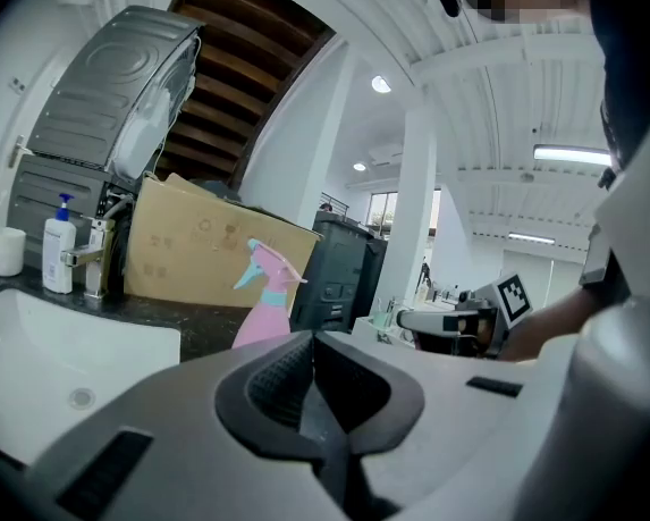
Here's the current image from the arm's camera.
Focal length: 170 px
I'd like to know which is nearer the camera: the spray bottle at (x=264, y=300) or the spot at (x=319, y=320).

The spray bottle at (x=264, y=300).

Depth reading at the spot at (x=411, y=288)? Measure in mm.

1221 millimeters.

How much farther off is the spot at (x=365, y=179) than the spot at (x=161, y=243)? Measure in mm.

4703 millimeters.

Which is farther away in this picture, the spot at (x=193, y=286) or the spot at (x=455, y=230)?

The spot at (x=455, y=230).

